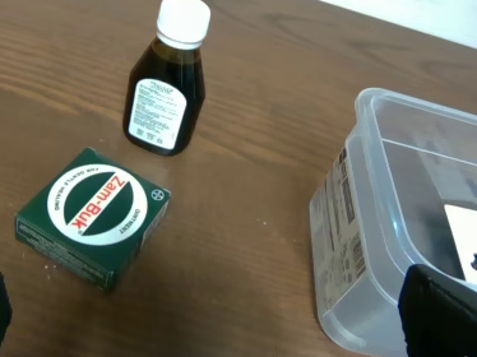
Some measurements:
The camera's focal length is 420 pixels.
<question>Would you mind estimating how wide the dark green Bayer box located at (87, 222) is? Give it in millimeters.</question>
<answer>63</answer>
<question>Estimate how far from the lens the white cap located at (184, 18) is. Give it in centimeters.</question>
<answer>24.1</answer>
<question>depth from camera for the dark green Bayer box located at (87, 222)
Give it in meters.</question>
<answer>0.229</answer>
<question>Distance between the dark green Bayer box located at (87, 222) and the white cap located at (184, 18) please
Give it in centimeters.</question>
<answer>12.9</answer>
